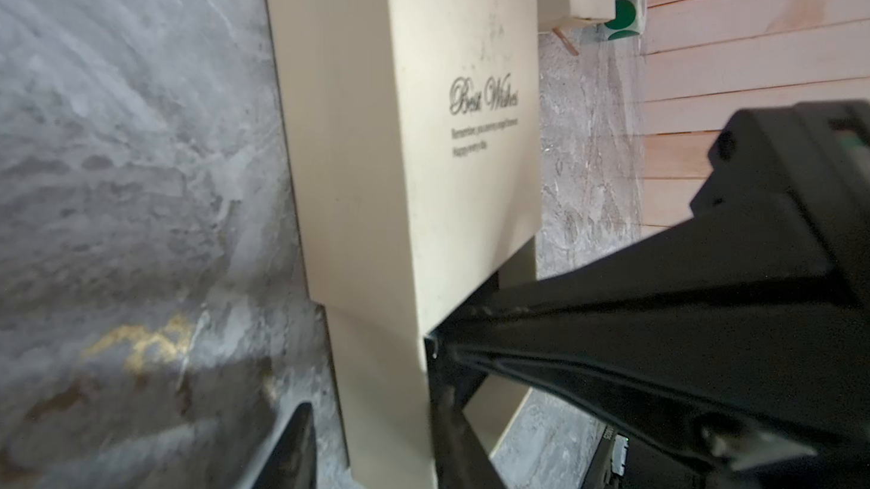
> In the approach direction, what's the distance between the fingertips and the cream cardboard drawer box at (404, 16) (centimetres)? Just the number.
1.8
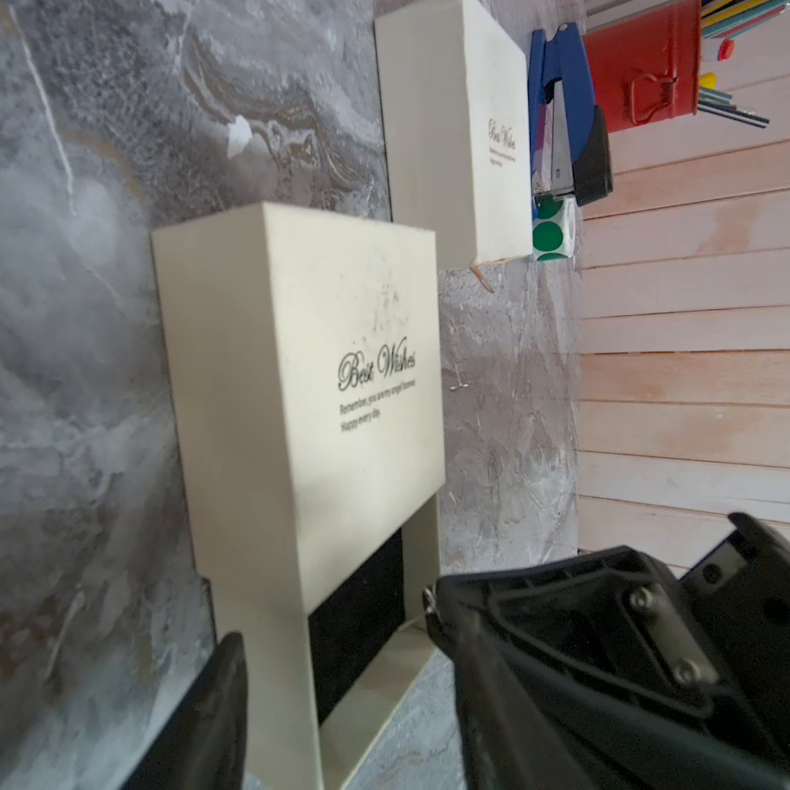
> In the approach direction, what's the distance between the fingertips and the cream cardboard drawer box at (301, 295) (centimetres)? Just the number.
2.8
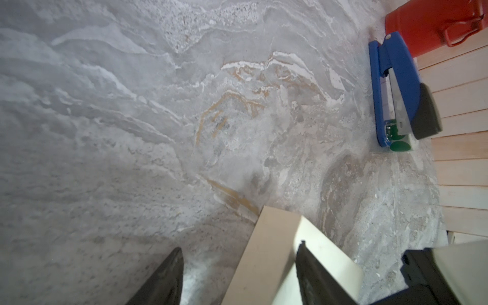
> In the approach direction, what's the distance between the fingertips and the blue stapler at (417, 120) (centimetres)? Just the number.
15.9
